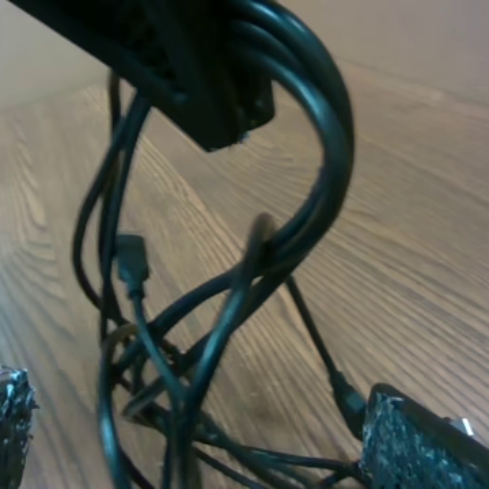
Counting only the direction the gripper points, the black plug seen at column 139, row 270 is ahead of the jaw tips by 7.5 cm.
